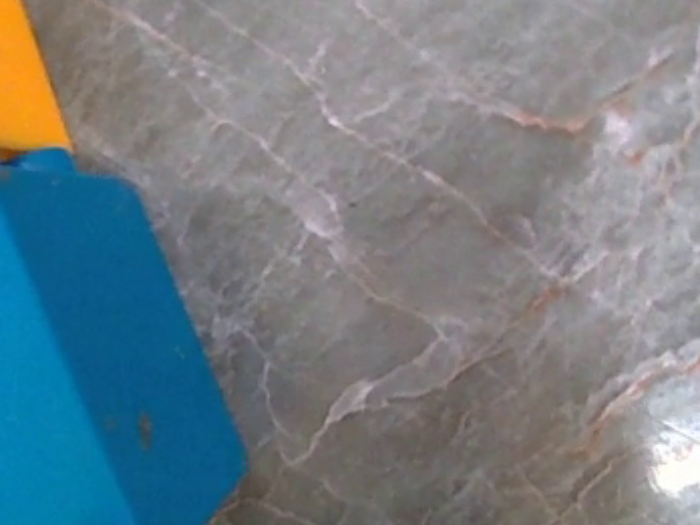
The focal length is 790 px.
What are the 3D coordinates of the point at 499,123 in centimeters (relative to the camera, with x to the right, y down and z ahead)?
(1.7, -1.6, 9.0)

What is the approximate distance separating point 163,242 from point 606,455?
59 mm

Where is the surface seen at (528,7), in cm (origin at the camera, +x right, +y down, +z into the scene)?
(2.0, -2.9, 8.9)

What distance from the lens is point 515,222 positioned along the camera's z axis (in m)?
0.091

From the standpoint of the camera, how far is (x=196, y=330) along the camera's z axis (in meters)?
0.097

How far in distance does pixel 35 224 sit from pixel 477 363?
5.1 cm

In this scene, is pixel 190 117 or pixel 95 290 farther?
pixel 190 117

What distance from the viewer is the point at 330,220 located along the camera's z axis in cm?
9.4

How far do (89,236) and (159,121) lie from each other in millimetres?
23

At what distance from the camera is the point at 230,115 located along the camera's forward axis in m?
0.094

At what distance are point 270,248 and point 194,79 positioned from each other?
0.022m

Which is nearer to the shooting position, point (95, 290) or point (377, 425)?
point (95, 290)

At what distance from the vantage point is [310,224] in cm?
9.4

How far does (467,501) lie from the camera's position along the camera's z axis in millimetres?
94

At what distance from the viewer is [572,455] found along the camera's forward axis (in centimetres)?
9.2

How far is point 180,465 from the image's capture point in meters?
0.076

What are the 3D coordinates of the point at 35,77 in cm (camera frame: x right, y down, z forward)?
(-3.5, -2.0, 8.9)

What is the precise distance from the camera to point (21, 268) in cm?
6.5

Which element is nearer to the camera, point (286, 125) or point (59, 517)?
point (59, 517)
